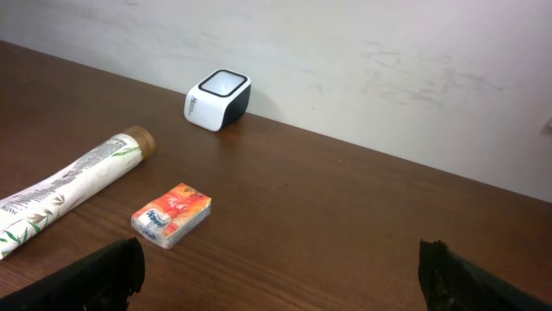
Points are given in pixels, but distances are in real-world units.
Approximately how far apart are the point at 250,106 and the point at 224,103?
137 millimetres

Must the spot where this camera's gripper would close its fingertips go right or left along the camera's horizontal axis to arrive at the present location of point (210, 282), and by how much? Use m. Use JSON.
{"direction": "left", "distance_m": 0.060}

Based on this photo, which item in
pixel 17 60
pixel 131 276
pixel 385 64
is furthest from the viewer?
pixel 17 60

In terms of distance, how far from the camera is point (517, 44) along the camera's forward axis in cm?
45.2

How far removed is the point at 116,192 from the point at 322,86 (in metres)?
0.419

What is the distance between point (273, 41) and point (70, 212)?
0.452m

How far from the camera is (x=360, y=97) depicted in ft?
1.849

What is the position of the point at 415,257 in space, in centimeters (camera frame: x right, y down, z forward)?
(17.7, 12.9, 34.6)

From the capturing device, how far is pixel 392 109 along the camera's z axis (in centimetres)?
55.6

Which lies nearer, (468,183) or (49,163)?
(49,163)

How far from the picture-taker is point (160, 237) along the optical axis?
10.92 inches

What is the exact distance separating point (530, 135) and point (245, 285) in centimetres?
57.4

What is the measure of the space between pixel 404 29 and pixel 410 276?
0.404 metres

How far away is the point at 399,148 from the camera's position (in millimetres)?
588

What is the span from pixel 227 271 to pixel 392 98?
1.472 feet

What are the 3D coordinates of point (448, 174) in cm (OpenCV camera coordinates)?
(35.9, 4.2, 56.9)

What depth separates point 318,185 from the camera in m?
0.447

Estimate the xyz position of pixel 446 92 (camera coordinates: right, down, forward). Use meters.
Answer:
(0.320, -0.114, 0.515)

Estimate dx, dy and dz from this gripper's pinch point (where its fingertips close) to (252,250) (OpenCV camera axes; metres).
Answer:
(-0.023, 0.071, 0.212)

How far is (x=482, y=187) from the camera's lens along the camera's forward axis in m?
0.549

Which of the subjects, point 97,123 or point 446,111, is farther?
point 446,111

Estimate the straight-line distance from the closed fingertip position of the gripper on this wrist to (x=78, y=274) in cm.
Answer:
5.5

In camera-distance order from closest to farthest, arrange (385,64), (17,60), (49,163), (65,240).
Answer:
(65,240) → (49,163) → (385,64) → (17,60)

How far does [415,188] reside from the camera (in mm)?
495

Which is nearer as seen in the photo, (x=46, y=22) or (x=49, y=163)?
(x=49, y=163)

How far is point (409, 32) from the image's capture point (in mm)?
488

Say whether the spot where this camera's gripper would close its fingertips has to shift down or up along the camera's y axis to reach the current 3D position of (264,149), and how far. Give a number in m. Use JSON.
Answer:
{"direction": "up", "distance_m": 0.045}
